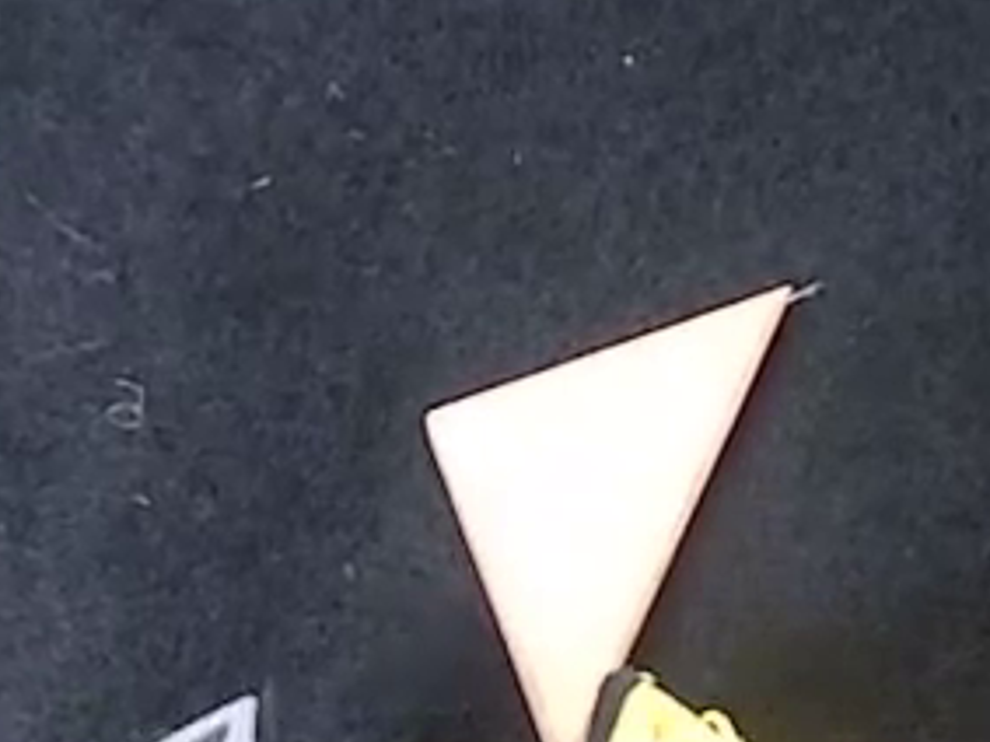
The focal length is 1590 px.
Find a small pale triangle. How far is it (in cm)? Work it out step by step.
Location: (599, 502)
Opposite edges: (434, 407), (684, 533)
Size in pixels = sqrt((684 - 434)^2 + (533 - 407)^2) = 280 px
Physical size ≈ 2.6 cm
Depth = focal length * physical size / size in pixels = 1590 * 2.6 / 280 = 14.8 cm
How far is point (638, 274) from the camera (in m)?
0.152
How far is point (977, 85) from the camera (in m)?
0.153
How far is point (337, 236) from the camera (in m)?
0.152
